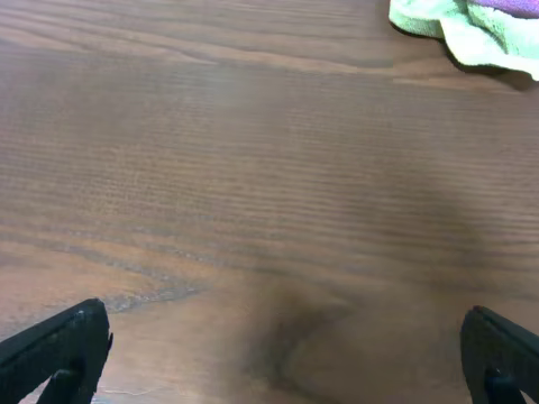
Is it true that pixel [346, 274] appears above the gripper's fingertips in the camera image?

Yes

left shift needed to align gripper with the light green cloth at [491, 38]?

No

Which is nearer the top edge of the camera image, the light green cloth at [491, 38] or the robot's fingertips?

The light green cloth at [491, 38]

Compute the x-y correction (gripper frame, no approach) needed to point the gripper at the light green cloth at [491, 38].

Right 159mm, then up 69mm

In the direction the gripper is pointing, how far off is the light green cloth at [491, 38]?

233mm

